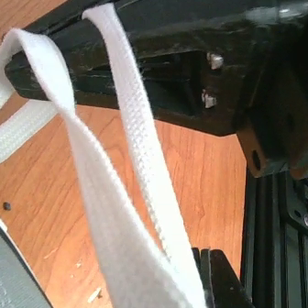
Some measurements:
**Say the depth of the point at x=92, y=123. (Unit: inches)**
10.5 in

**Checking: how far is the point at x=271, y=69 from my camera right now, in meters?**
0.103 m

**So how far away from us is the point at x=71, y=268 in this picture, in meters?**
0.211 m

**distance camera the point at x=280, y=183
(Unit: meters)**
0.373 m

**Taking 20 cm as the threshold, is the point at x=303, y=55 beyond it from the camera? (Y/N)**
N

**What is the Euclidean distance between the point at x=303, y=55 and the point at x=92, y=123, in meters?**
0.189 m

